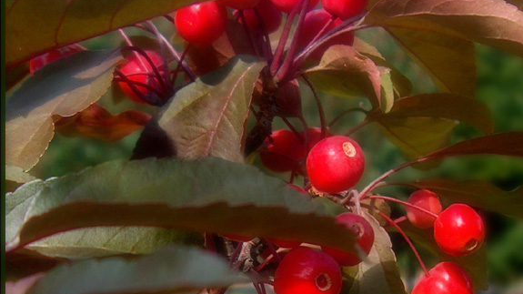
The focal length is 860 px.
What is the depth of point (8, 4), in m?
0.175
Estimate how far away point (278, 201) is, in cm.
15.1
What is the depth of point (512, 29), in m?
0.194
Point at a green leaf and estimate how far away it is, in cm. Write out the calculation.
Location: (169, 201)
Edges: (8, 198), (352, 234)
Apparent size = sqrt((352 - 8)^2 + (234 - 198)^2) = 346 px
Actual size: about 6.1 cm
Distance from the camera = focal length * actual size / apparent size = 860 * 6.1 / 346 = 15.2 cm
